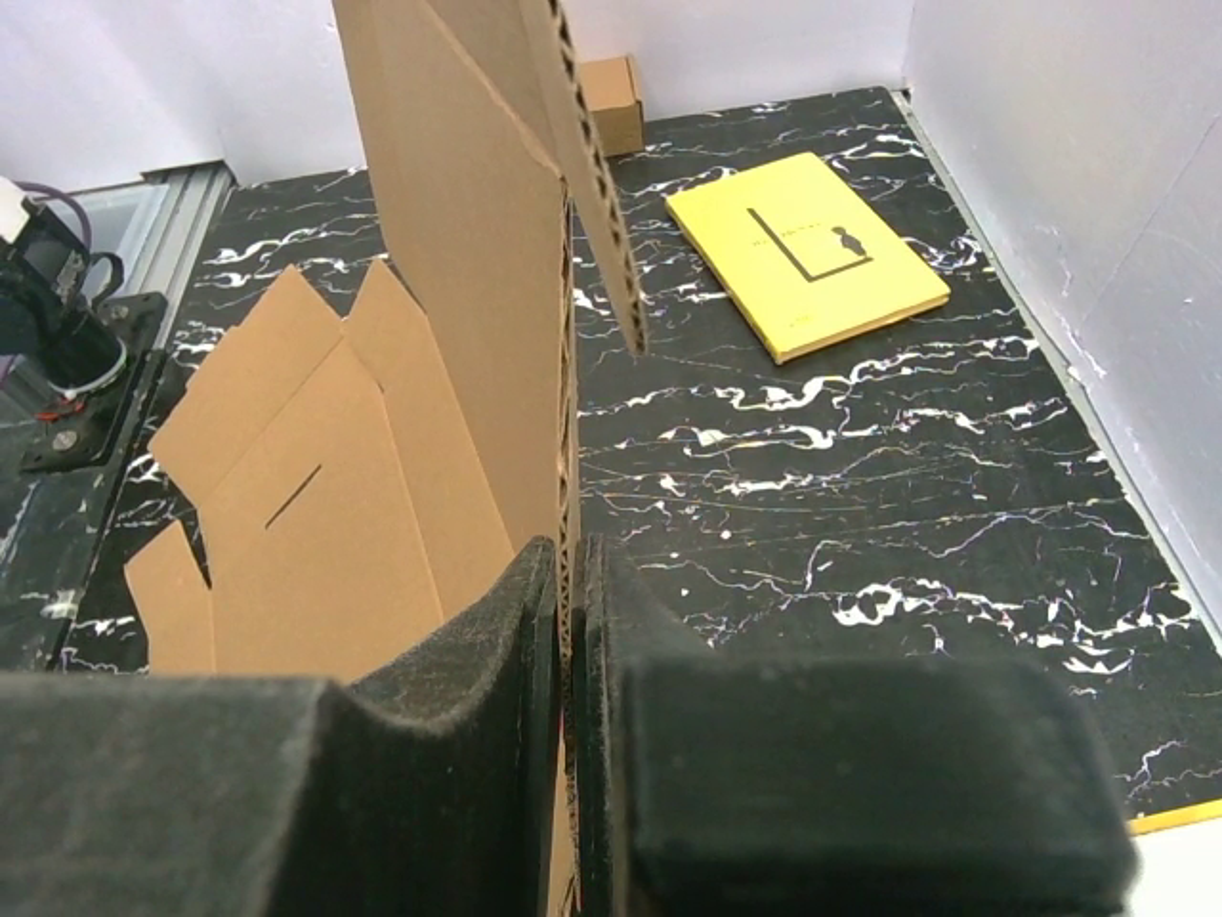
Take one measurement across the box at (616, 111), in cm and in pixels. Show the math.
Actual size: about 10.0 cm
Endpoints: (606, 60), (625, 154)
Apparent size = sqrt((625 - 606)^2 + (154 - 60)^2) = 96 px
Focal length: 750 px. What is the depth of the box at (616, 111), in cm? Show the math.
Depth = focal length * actual size / apparent size = 750 * 10.0 / 96 = 78.1 cm
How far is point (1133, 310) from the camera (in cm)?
48.6
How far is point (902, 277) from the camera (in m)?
0.589
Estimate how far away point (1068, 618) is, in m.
0.432
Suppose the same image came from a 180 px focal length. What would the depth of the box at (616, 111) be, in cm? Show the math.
Depth = focal length * actual size / apparent size = 180 * 10.0 / 96 = 18.8 cm
